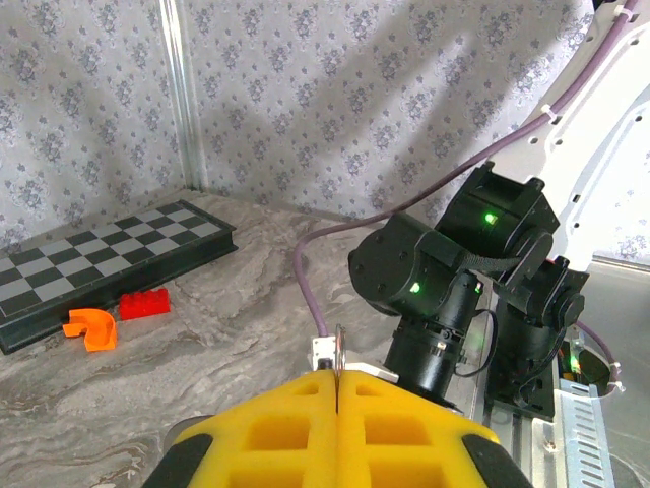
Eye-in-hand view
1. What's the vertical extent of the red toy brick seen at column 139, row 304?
22 mm
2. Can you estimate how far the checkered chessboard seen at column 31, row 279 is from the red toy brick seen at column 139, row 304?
159 mm
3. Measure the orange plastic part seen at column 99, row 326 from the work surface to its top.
23 mm
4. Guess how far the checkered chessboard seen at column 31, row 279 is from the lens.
553 mm
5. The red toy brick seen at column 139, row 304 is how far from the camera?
548 mm
